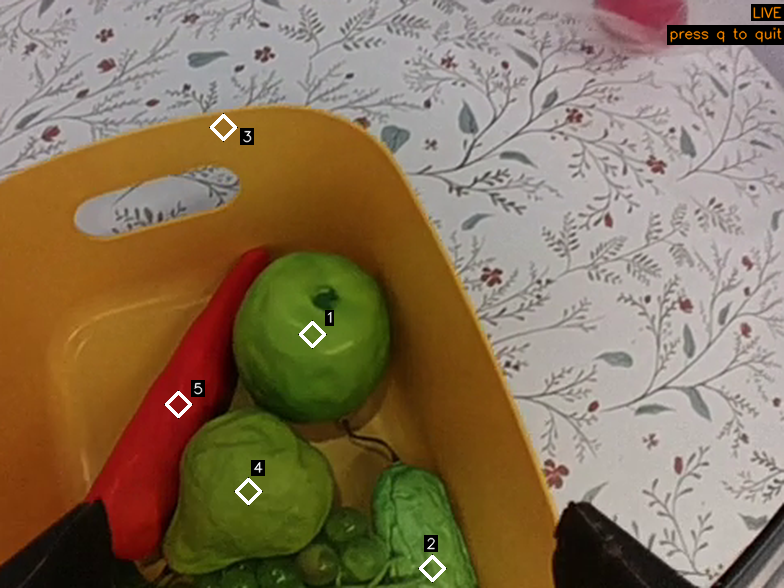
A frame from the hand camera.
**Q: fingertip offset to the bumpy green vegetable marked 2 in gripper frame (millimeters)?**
Right: 43 mm; down: 126 mm; forward: 73 mm

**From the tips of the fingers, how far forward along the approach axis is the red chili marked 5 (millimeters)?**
131 mm

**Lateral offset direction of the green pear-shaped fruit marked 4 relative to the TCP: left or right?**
Left

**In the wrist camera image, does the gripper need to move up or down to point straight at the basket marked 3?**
Up

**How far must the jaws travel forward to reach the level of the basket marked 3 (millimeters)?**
170 mm

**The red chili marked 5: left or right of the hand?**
Left

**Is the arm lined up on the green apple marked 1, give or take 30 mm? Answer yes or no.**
No

